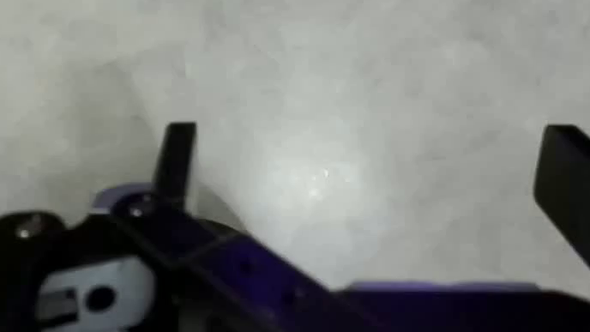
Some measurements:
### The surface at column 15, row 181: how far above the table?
Relative to the table, the height of the surface at column 15, row 181 is 0.0 cm.

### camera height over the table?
The camera is 53.7 cm above the table.

